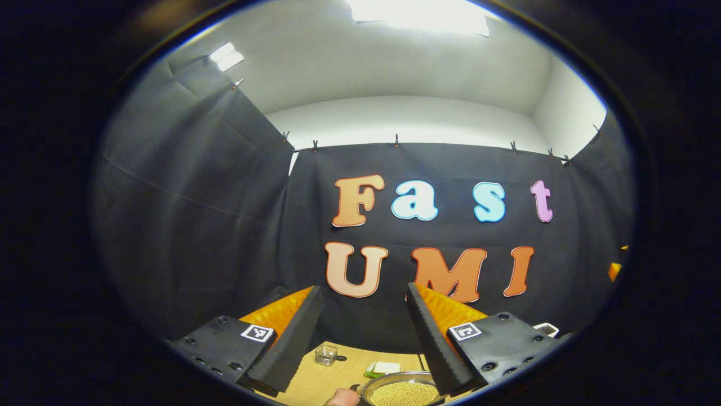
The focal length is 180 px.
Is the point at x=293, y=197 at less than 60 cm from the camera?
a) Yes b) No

b) No

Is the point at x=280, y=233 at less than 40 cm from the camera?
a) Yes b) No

b) No

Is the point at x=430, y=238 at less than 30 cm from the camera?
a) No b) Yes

a) No

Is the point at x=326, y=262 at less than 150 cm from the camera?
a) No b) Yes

b) Yes

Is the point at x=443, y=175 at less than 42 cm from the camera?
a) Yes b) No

b) No

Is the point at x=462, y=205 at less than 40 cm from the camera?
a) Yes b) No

b) No

